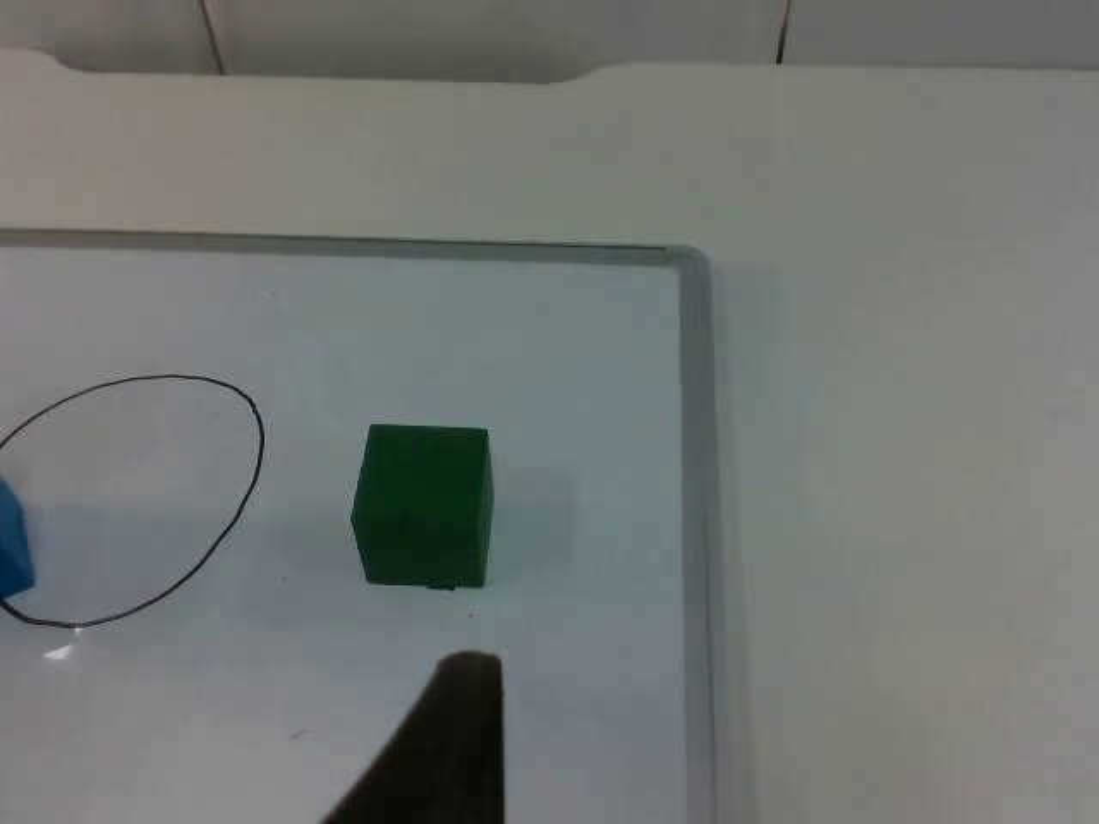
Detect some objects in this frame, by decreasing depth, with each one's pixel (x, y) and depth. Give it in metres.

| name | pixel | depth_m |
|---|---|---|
| whiteboard | [261, 689] | 0.411 |
| green cube | [423, 505] | 0.404 |

